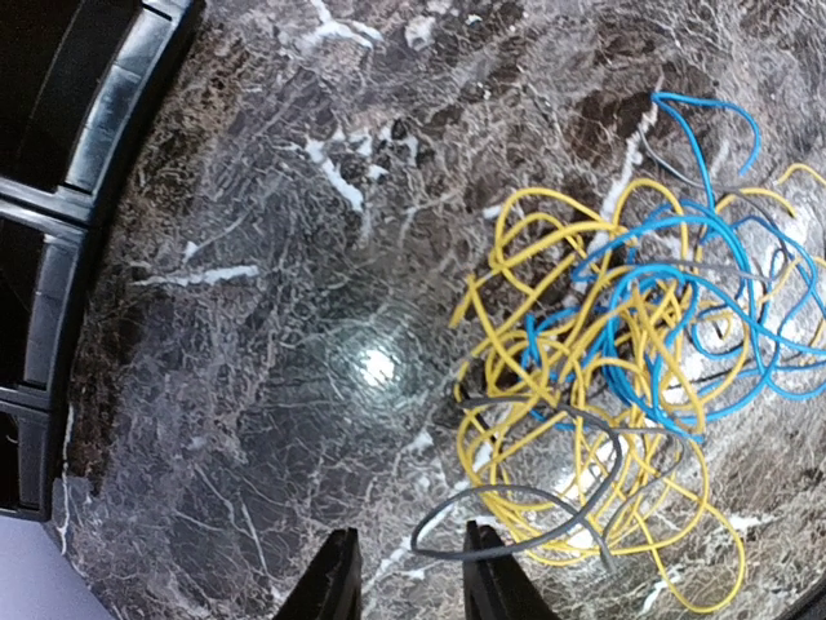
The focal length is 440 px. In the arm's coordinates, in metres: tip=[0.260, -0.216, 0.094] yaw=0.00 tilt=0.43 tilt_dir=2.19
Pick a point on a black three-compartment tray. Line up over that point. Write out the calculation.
Black three-compartment tray: pixel (87, 65)
Spot straight below the gripper: (463, 434)
Offset right in the picture ~ -0.232 m
Offset up in the picture ~ 0.209 m
Picture right, in the arm's axes = (cos(yaw), sin(yaw)) = (cos(0.00), sin(0.00)) = (1.000, 0.000)
Picture up, in the arm's axes = (-sin(yaw), cos(yaw)) = (0.000, 1.000)
Move = offset right * picture right + offset up * picture up = -0.232 * (1.000, 0.000) + 0.209 * (0.000, 1.000) = (-0.232, 0.209) m
Target = tip + move = (0.260, -0.216) + (-0.232, 0.209) = (0.028, -0.007) m
Length of the move = sqrt((-0.232)**2 + 0.209**2) = 0.312 m
Lined up before the move (within 0.02 m)? 0.312 >= 0.02, so no
